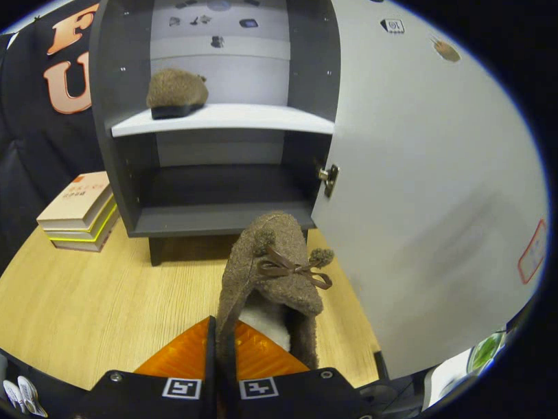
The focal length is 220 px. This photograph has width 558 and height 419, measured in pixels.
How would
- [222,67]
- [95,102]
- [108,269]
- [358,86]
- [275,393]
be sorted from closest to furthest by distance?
[275,393] < [95,102] < [358,86] < [108,269] < [222,67]

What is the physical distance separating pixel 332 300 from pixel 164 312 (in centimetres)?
30.8

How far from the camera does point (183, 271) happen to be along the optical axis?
1.253ft

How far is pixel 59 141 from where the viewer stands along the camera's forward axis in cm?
47.9

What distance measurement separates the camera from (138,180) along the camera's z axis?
1.136 ft

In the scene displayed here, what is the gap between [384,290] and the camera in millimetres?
238

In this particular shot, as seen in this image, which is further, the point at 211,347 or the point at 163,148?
the point at 163,148

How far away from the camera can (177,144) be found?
0.510 meters

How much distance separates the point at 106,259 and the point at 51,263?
171 millimetres

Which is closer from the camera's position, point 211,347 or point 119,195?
point 211,347

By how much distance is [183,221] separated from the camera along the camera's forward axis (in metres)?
0.353

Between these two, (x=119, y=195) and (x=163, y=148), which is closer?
(x=119, y=195)

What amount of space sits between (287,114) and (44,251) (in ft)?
2.217

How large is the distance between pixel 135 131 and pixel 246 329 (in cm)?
29.4

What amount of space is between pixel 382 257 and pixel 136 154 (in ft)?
1.398

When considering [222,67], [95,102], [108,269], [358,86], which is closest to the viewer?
[95,102]

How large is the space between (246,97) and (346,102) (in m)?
0.315

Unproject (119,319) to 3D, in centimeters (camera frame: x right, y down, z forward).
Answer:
(-25.9, 21.3, 26.3)

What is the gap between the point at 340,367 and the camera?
272 mm

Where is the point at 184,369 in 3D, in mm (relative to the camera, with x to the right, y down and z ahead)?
(-34, 77, 65)

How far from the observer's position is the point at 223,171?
53.7 cm

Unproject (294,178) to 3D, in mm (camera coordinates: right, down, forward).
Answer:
(39, -87, 546)

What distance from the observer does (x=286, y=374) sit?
0.070 m
